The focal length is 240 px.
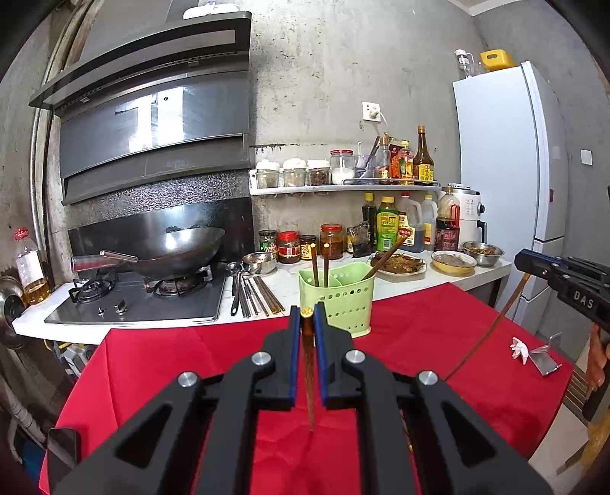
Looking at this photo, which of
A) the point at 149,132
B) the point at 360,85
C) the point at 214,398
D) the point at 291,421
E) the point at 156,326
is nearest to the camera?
the point at 214,398

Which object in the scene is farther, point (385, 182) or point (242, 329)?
point (385, 182)

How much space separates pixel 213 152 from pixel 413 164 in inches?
31.75

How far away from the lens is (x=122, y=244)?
78.3 centimetres

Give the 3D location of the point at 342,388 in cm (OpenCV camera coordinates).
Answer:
(1.2, 4.2, 6.6)

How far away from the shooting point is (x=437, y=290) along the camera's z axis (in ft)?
1.989

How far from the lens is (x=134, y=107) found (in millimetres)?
578

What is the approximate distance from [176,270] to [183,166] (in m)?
0.415

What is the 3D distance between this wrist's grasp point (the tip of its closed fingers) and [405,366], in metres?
0.332

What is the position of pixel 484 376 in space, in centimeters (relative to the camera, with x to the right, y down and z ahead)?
(32.4, 21.5, 28.8)

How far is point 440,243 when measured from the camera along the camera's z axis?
0.872m

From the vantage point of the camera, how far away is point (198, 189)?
0.809 m

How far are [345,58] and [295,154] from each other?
1.749 ft

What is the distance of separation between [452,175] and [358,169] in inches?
25.05

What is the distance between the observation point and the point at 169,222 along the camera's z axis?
0.816 metres

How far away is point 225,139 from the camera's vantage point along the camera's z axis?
746mm

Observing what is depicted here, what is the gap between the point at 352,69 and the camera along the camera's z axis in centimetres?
77.1

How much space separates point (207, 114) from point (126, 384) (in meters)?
0.844

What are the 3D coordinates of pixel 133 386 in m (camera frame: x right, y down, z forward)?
(-0.312, 0.236, 0.294)

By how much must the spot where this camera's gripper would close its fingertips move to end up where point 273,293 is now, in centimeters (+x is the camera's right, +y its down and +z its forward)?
(-9.0, 7.1, 54.8)

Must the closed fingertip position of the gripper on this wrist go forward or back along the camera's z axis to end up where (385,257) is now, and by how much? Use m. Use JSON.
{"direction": "forward", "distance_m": 0.275}

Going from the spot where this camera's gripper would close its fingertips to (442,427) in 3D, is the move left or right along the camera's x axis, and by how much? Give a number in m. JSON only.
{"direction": "right", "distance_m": 0.037}

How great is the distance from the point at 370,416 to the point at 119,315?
724 mm

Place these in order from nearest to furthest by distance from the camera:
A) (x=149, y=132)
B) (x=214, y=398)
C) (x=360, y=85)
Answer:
(x=214, y=398)
(x=149, y=132)
(x=360, y=85)

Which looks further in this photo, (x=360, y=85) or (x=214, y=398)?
(x=360, y=85)

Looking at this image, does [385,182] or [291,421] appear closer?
[291,421]

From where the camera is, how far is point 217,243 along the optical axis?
664mm
